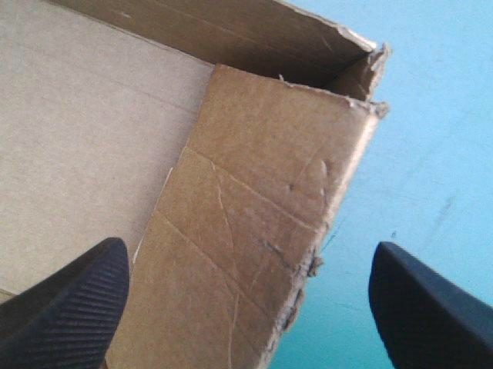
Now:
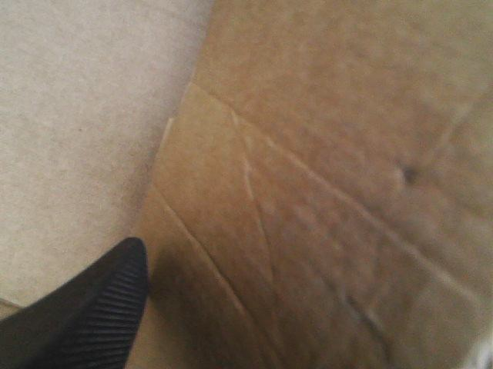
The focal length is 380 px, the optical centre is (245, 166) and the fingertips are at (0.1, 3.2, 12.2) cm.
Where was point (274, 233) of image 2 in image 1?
[234, 223]
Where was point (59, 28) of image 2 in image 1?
[105, 113]
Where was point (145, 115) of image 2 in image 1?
[158, 168]
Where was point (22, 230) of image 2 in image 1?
[65, 249]
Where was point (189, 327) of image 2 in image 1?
[183, 288]
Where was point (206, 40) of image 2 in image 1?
[197, 122]
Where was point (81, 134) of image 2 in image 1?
[114, 181]
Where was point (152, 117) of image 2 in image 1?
[163, 169]
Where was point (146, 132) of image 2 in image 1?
[158, 179]
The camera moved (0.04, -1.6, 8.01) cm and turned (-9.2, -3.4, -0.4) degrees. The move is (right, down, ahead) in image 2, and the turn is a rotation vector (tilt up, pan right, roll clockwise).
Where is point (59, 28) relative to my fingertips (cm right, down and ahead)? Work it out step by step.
Same point in image 1: (105, 113)
Lens distortion: small
Corrected for the turn = (105, 113) rotated by (9.2, 3.4, 0.4) degrees = (126, 50)
Shift in x = 126 - 59 = 67 px
Pixels from centre = 126 - 245 = -119 px
Depth = (focal length · move right - pixels from centre · move ahead) / shift = (380 · 0.04 - (-119) · 8.01) / 67 = (15.2 - (-953.19)) / 67 = 968.39 / 67 = 14.5 cm
Right of the camera = (x - centre x) · depth / focal length = (59 - 245) · 14.5 / 380 = -7.1 cm
Down from the camera = (y - centre y) · depth / focal length = (28 - 166) · 14.5 / 380 = -5.3 cm
Offset = (right, down, depth) - fingertips = (-7.1, -5.3, 14.5) - (0.1, 3.2, 12.2) = (-7.2, -8.5, 2.3) cm
Is that point where the fingertips would close? no
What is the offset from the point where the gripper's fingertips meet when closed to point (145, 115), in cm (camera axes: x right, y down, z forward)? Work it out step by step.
Same point in image 1: (158, 168)
Lens distortion: small
Corrected for the turn = (158, 168) rotated by (9.2, 3.4, 0.4) degrees = (181, 106)
Shift in x = 181 - 145 = 36 px
Pixels from centre = 181 - 245 = -64 px
Depth = (focal length · move right - pixels from centre · move ahead) / shift = (380 · 0.04 - (-64) · 8.01) / 36 = (15.2 - (-512.64)) / 36 = 527.84 / 36 = 14.7 cm
Right of the camera = (x - centre x) · depth / focal length = (145 - 245) · 14.7 / 380 = -3.9 cm
Down from the camera = (y - centre y) · depth / focal length = (115 - 166) · 14.7 / 380 = -2.0 cm
Offset = (right, down, depth) - fingertips = (-3.9, -2.0, 14.7) - (0.1, 3.2, 12.2) = (-4.0, -5.2, 2.5) cm
Is that point where the fingertips would close? no
